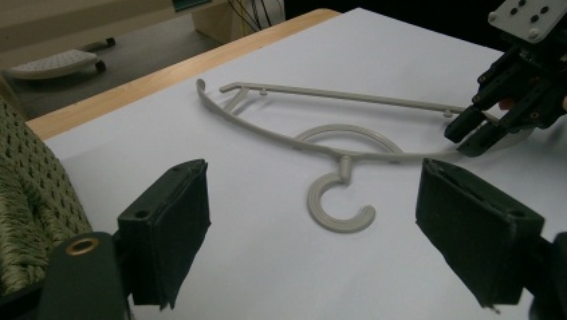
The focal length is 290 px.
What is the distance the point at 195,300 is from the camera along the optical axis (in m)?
0.216

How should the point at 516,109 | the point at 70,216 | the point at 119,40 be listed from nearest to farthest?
the point at 70,216, the point at 516,109, the point at 119,40

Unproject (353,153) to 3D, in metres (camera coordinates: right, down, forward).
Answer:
(0.074, -0.007, 0.310)

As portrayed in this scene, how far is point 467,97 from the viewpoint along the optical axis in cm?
39.1

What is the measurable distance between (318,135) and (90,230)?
0.806 feet

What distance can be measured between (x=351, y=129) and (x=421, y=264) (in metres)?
0.167

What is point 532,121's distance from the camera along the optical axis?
0.817 feet

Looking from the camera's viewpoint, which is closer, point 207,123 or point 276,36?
point 207,123

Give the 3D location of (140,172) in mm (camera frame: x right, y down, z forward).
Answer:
(-152, 13, 306)

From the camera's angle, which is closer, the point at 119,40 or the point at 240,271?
the point at 240,271

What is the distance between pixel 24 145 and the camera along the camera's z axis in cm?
22.8

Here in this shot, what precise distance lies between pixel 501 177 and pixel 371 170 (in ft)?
0.425

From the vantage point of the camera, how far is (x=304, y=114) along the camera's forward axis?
0.372 meters

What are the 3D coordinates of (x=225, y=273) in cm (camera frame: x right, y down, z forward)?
(-4.6, 9.0, 22.9)

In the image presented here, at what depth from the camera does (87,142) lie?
337 millimetres

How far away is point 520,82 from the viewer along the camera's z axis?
0.276 m

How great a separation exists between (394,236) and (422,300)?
0.053 m

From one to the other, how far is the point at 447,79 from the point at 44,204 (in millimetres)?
482

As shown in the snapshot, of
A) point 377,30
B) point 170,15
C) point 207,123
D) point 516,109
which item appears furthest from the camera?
point 170,15

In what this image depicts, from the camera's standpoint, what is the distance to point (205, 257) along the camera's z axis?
23.9 cm

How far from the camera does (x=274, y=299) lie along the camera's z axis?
0.215 m

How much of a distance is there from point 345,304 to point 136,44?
2.083 meters

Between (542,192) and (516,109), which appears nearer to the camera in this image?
(516,109)
